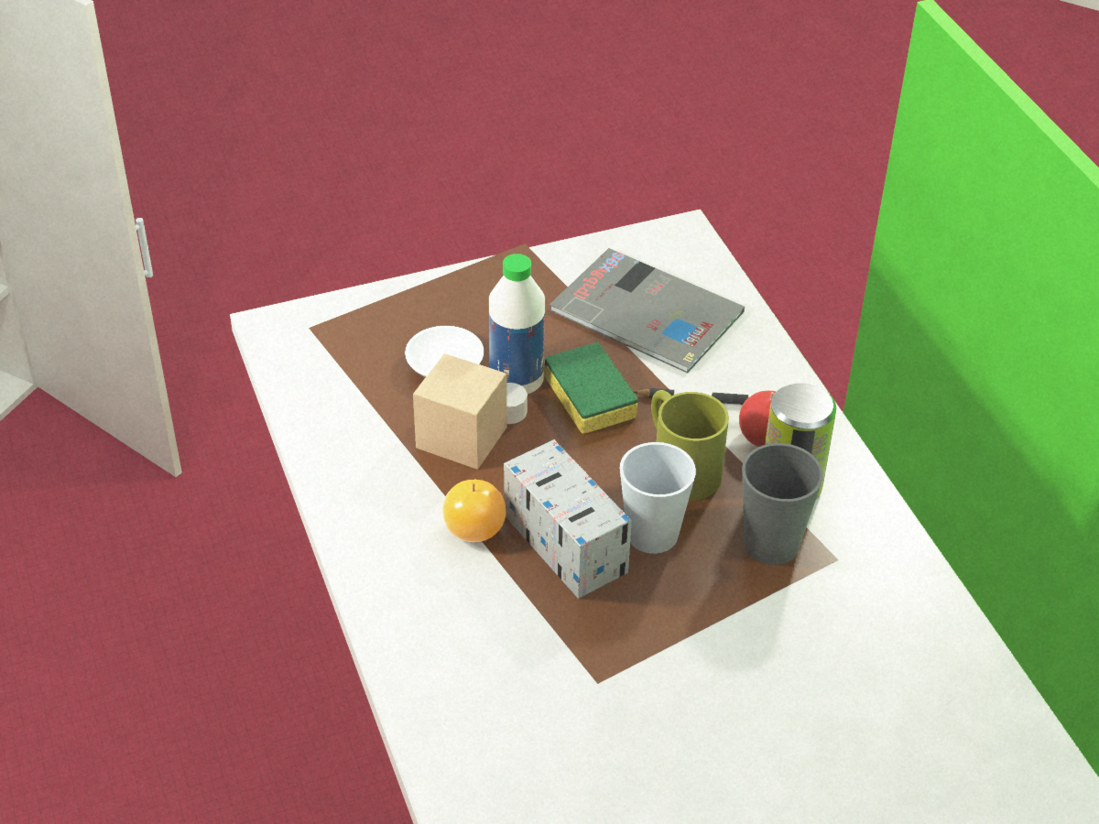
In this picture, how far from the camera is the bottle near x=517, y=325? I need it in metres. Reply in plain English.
Approximately 1.89 m.
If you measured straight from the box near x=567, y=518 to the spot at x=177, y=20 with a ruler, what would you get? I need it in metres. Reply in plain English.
It's about 2.66 m.
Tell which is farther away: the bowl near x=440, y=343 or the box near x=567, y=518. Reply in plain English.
The bowl is farther.
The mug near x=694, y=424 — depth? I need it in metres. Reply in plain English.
The camera is 1.87 m from the mug near x=694, y=424.
